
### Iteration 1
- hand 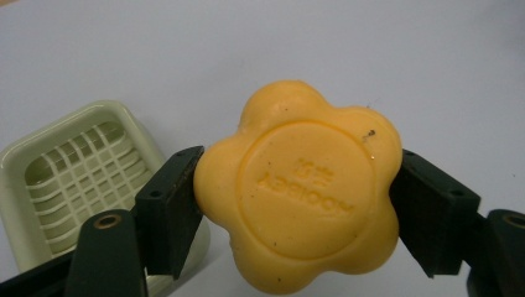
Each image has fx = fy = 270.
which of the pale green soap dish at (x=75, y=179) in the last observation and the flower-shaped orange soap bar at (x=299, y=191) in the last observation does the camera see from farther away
the pale green soap dish

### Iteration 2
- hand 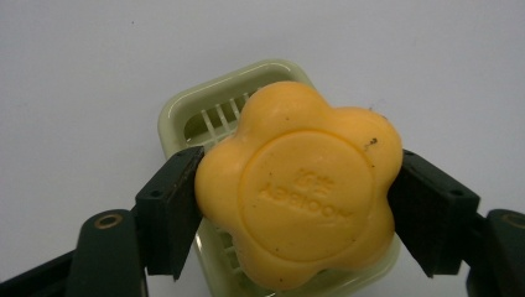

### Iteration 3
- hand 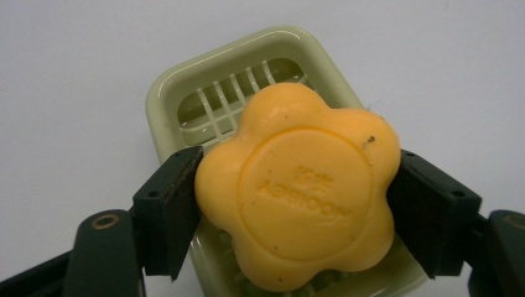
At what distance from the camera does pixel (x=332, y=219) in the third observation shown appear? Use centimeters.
7.0 cm

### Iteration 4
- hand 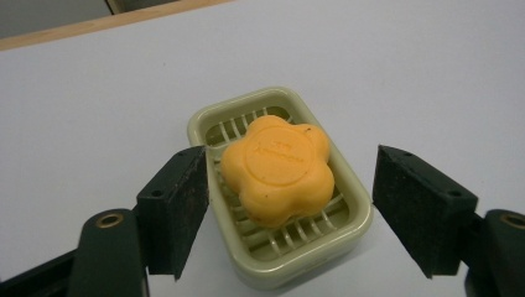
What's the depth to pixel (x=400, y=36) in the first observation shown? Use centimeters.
24.9 cm
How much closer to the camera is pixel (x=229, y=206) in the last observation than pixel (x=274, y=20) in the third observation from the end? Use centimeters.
4.8 cm
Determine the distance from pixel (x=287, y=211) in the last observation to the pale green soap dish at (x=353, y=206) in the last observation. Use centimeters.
4.3 cm
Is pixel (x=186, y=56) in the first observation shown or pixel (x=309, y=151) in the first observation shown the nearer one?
pixel (x=309, y=151) in the first observation shown
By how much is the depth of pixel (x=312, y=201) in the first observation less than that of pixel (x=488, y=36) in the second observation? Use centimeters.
12.3 cm
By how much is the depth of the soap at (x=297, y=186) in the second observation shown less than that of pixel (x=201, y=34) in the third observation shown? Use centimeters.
10.1 cm
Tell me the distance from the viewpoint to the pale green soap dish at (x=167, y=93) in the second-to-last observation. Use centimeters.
12.3 cm
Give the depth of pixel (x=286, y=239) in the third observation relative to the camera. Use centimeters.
7.1 cm
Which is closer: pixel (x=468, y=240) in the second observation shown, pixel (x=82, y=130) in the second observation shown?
pixel (x=468, y=240) in the second observation shown
